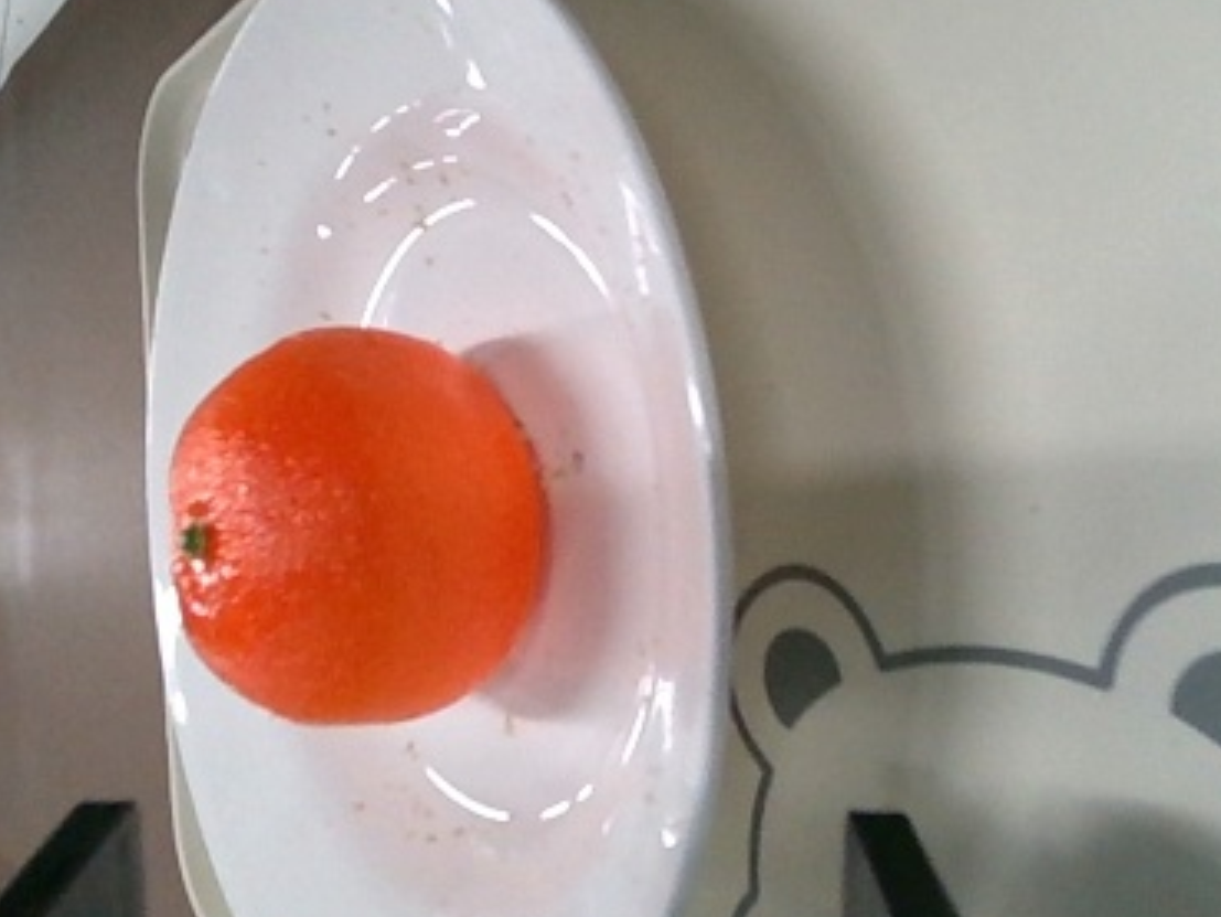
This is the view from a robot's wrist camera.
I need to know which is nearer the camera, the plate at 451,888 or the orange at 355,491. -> The orange.
